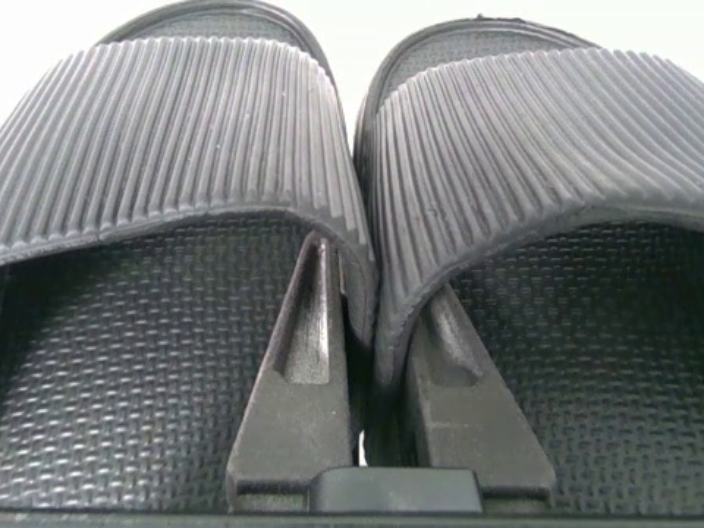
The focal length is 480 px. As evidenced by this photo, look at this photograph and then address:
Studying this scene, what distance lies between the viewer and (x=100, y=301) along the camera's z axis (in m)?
0.108

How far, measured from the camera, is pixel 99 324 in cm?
10.6

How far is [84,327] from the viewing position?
10.7 centimetres

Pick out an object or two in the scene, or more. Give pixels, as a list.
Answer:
- black slippers [156, 220]

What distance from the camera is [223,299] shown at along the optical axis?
11.4cm
